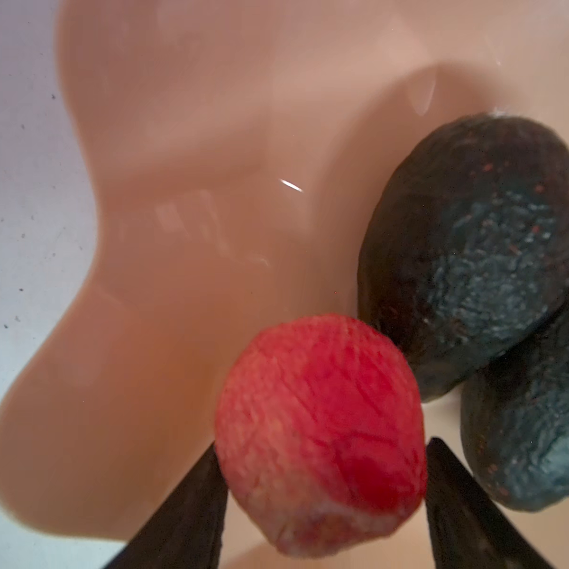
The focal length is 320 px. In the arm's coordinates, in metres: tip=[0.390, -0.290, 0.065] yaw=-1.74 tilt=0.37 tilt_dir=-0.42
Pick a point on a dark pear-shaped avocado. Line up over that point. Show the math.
Dark pear-shaped avocado: at (471, 245)
Spot straight below the gripper: (320, 463)
Gap right in the picture ≈ 0.039 m
Gap up in the picture ≈ 0.059 m
Picture right, in the arm's axes = (cos(yaw), sin(yaw)) = (cos(-1.74), sin(-1.74)) = (-0.168, -0.986)
Picture up, in the arm's axes = (-sin(yaw), cos(yaw)) = (0.986, -0.168)
Move = gap right × picture right + gap up × picture up = 0.039 × (-0.168, -0.986) + 0.059 × (0.986, -0.168) = (0.052, -0.048) m
Goal = tip + move = (0.390, -0.290) + (0.052, -0.048) = (0.442, -0.338) m
Length of the move = √(0.052² + (-0.048)²) = 0.071 m
Lined up already (within 0.02 m)? 0.071 ≥ 0.02, so no
